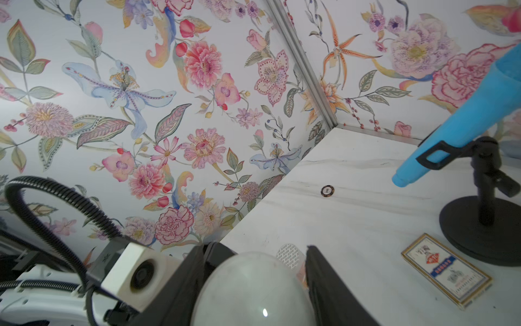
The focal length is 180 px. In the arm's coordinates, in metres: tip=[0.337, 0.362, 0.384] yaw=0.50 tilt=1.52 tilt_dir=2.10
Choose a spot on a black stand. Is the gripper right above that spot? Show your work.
Black stand: at (467, 221)
Where the gripper would land: (255, 260)
Error right in the picture ≈ 0.216 m
Error up in the picture ≈ 0.168 m
Picture right, in the arm's axes = (cos(yaw), sin(yaw)) = (cos(0.50), sin(0.50)) = (0.878, 0.479)
Picture up, in the arm's axes = (-sin(yaw), cos(yaw)) = (-0.479, 0.878)
Move = error right × picture right + error up × picture up = 0.216 × (0.878, 0.479) + 0.168 × (-0.479, 0.878) = (0.109, 0.251) m
New position = tip + move = (0.337, 0.362) + (0.109, 0.251) = (0.446, 0.613) m
Length of the move = √(0.109² + 0.251²) = 0.274 m
Lined up (within 0.02 m)? 0.274 ≥ 0.02, so no
